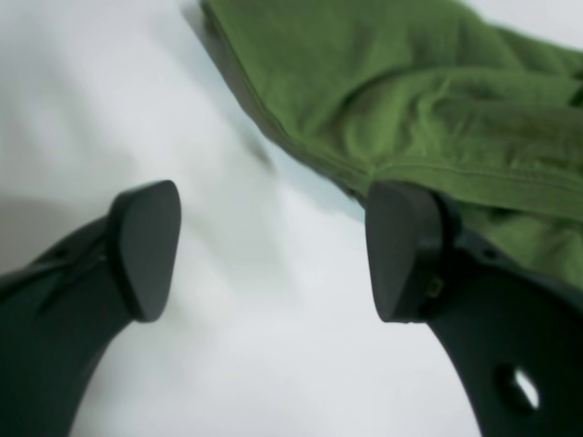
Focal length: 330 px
how far away is pixel (570, 221) from pixel (378, 371)
I need it in mm. Tell me briefly.
147 mm
Please report the distance between the lens and pixel (570, 221). I need it in mm. Answer in a sentence.
That's 199 mm.
What distance separates pixel (378, 371) from the camera (mm)? Answer in a sentence.
Its depth is about 167 mm.
Find the depth of pixel (142, 356). I need it in mm. Answer in a sentence.
The depth is 156 mm.
distance camera pixel (177, 25)
I need it in mm. Tell me briefly.
214 mm.
Give the 3D distance separating pixel (115, 20) and pixel (190, 392). I need it in mm. Tell me briefly.
Approximately 231 mm.
